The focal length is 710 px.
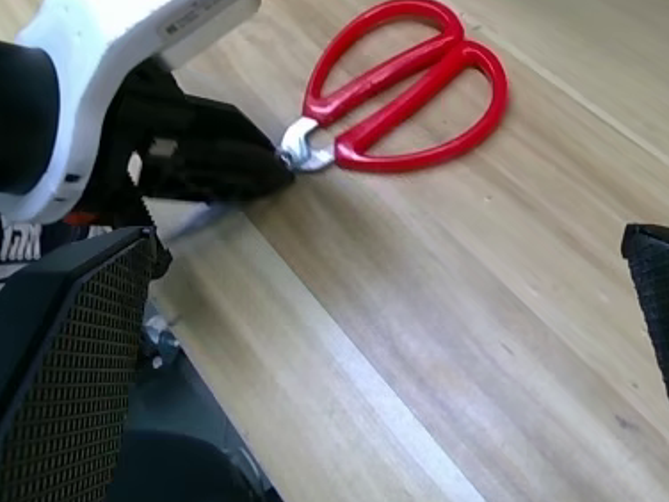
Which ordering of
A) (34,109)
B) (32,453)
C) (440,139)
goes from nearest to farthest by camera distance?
(32,453)
(34,109)
(440,139)

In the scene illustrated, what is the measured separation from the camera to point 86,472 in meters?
0.078

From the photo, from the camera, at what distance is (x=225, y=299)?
11.44 inches

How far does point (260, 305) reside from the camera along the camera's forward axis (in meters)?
0.286

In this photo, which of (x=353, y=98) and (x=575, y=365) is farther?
(x=353, y=98)

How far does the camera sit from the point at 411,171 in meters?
0.295

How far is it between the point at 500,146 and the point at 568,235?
1.86 inches

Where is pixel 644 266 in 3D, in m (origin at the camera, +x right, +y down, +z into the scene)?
(0.044, 0.002, 0.101)

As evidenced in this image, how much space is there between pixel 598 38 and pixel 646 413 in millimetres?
159

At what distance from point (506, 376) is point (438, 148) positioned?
0.095m

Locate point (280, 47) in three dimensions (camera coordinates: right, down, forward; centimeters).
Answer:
(-2.7, -10.1, 34.1)

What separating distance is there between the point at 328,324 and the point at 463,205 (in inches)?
2.84

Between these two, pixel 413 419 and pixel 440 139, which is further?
pixel 440 139

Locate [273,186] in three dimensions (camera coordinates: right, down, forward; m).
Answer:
(-0.026, -0.028, 0.298)

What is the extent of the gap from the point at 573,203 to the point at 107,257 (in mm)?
223

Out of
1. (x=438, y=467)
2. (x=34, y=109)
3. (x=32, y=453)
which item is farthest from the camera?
(x=438, y=467)

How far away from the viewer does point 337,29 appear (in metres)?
0.338

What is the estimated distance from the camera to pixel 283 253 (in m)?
0.293

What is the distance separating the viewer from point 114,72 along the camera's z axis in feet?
0.662

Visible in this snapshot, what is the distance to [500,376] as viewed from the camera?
0.836 feet

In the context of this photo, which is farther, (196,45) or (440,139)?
(440,139)

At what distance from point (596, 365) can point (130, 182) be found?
17.4 centimetres

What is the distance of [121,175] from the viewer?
0.768 feet
